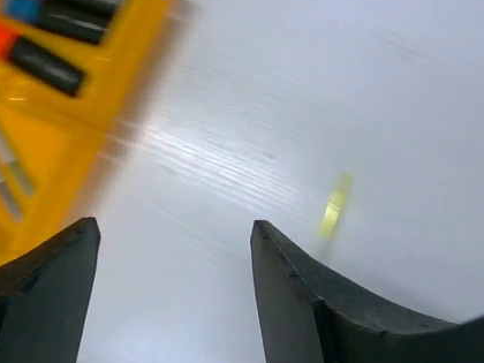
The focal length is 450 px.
fingertips → the small bottle at column 55, row 17 ... 27.6 centimetres
